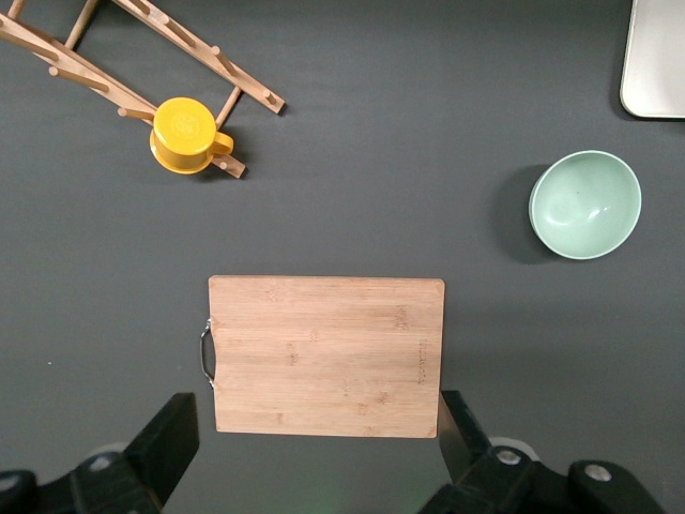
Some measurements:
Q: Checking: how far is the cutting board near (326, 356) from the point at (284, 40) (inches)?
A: 17.1 inches
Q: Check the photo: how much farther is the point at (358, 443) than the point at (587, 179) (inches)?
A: 3.5 inches
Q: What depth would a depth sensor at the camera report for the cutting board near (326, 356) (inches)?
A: 23.5 inches
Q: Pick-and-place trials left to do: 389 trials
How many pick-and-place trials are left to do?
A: 389 trials
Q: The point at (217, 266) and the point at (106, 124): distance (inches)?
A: 9.7 inches
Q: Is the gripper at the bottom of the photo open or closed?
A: Open
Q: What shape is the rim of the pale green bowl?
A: Round
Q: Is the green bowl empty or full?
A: Empty
